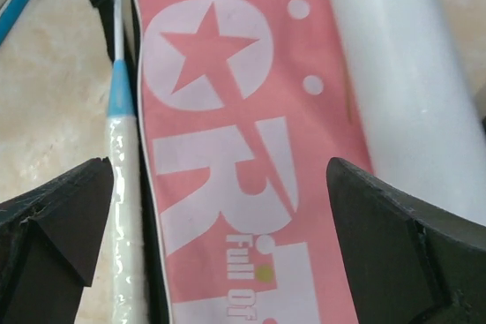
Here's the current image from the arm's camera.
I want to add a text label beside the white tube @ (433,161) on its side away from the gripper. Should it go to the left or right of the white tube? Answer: right
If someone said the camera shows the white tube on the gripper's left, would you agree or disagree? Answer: disagree
